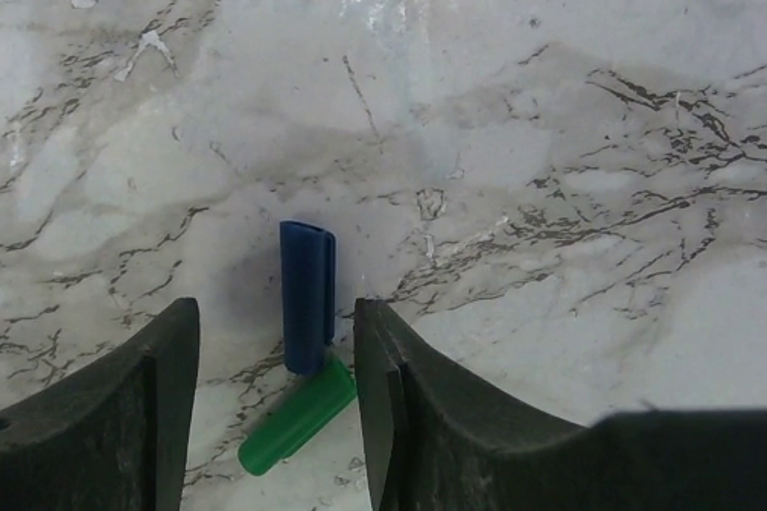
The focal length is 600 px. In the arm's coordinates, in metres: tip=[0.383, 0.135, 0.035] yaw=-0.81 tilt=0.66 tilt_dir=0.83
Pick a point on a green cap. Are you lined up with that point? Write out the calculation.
Green cap: at (326, 393)
Spot straight below the gripper: (280, 294)
Gap right in the picture: about 0.013 m
Gap up in the picture: about -0.027 m
Picture right, in the arm's axes = (cos(yaw), sin(yaw)) = (cos(-0.81), sin(-0.81)) = (0.689, -0.724)
Picture up, in the arm's axes = (-sin(yaw), cos(yaw)) = (0.724, 0.689)
Move = gap right * picture right + gap up * picture up = 0.013 * (0.689, -0.724) + (-0.027) * (0.724, 0.689) = (-0.011, -0.028) m
New position = tip + move = (0.383, 0.135) + (-0.011, -0.028) = (0.372, 0.107) m
Length of the move = sqrt((-0.011)^2 + (-0.028)^2) = 0.030 m
Lined up (within 0.02 m)? 0.030 >= 0.02, so no
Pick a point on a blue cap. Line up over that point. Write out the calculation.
Blue cap: at (306, 245)
Spot straight below the gripper: (280, 294)
Gap right in the picture: about 0.007 m
Gap up in the picture: about 0.014 m
Picture right, in the arm's axes = (cos(yaw), sin(yaw)) = (cos(-0.81), sin(-0.81)) = (0.689, -0.724)
Picture up, in the arm's axes = (-sin(yaw), cos(yaw)) = (0.724, 0.689)
Move = gap right * picture right + gap up * picture up = 0.007 * (0.689, -0.724) + 0.014 * (0.724, 0.689) = (0.015, 0.005) m
New position = tip + move = (0.383, 0.135) + (0.015, 0.005) = (0.398, 0.140) m
Length of the move = sqrt(0.015^2 + 0.005^2) = 0.016 m
Already lined up (within 0.02 m)? 0.016 < 0.02, so yes
